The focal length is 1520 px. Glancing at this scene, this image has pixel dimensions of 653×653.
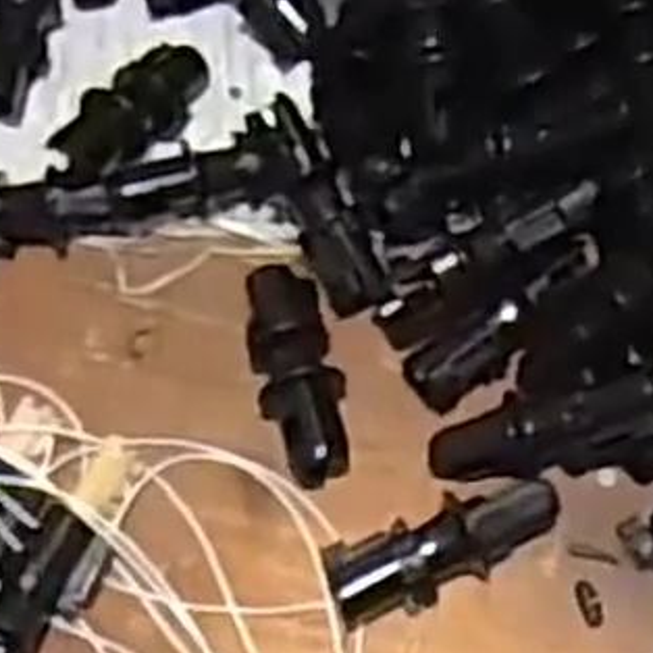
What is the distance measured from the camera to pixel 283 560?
43.7cm

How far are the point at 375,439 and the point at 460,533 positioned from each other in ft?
0.17

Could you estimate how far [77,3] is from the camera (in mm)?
520

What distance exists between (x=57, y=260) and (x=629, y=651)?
212mm

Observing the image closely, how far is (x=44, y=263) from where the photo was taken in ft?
1.60

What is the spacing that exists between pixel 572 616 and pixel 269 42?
0.21 metres

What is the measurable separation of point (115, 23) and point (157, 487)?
6.64 inches

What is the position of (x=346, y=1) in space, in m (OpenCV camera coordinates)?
(0.006, -0.101, 0.474)

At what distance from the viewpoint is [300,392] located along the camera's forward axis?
437 mm

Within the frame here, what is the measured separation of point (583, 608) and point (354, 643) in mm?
65

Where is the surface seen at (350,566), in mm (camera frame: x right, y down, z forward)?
(7, 65, 413)

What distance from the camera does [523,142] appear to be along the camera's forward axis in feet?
1.42

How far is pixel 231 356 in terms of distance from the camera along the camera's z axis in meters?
0.47

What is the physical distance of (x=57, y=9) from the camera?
51.7cm

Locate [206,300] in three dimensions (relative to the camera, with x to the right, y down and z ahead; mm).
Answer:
(-36, -8, 476)

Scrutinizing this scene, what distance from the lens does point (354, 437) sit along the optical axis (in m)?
0.45

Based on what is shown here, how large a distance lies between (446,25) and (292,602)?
17.1 centimetres

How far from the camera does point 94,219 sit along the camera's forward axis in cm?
47.5
